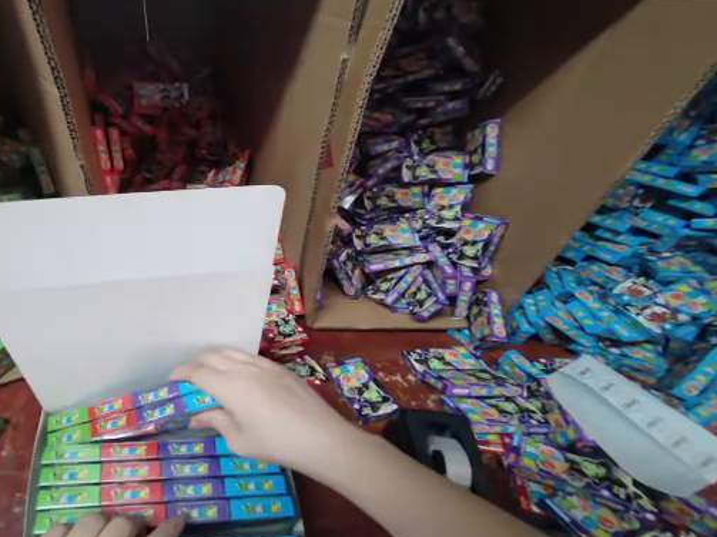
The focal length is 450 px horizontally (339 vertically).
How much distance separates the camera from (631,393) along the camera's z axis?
0.597 metres

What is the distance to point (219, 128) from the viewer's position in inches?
27.74

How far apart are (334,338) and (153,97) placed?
0.518 m

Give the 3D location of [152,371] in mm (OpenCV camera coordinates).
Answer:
(-160, 114, 345)

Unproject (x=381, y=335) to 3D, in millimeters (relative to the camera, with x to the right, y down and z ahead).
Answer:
(22, 113, 647)

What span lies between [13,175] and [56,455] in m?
0.419

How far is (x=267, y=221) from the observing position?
10.02 inches

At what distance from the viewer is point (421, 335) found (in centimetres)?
67.4

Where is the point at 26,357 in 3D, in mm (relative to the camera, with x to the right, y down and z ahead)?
(-233, 91, 279)

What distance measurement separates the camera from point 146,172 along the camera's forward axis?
655 mm

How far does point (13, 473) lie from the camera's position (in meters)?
0.383

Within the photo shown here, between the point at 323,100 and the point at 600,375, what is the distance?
0.475 meters

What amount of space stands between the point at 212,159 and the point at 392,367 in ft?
1.539

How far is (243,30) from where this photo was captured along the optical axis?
0.597 meters

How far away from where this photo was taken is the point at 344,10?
34.3cm

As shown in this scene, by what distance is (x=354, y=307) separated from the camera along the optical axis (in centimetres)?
65.6
